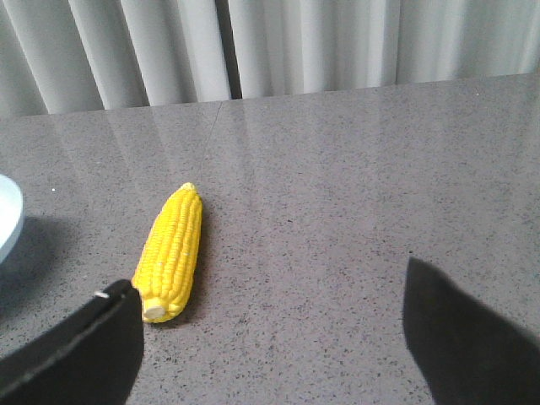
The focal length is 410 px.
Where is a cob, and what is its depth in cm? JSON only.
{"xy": [164, 273], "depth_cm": 33.6}
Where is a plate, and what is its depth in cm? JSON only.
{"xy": [15, 219], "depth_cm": 37.6}
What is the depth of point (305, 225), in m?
0.435
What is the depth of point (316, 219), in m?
0.440
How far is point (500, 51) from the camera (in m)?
0.689
